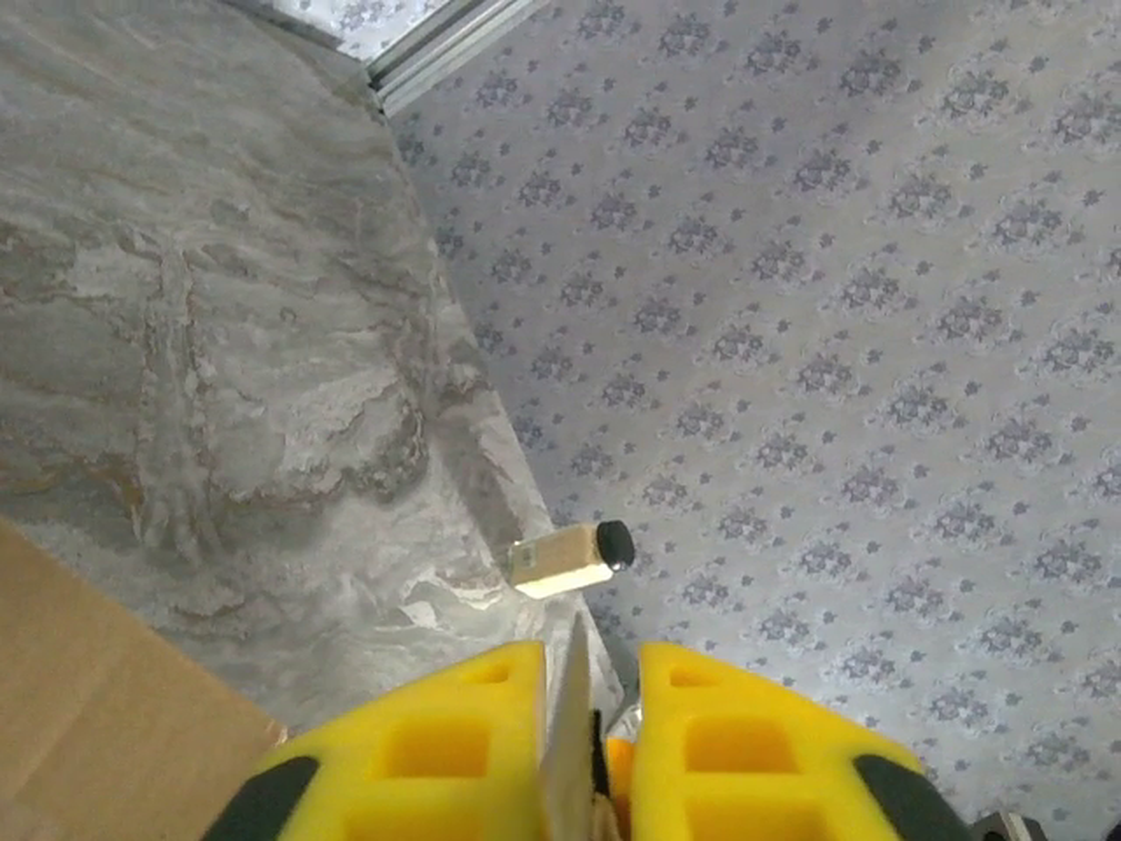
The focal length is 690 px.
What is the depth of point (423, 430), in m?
0.576
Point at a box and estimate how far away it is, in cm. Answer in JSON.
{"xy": [88, 699], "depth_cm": 15.4}
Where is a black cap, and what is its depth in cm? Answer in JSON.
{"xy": [615, 545], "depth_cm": 57.3}
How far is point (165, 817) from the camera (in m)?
0.159
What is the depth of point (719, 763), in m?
0.071
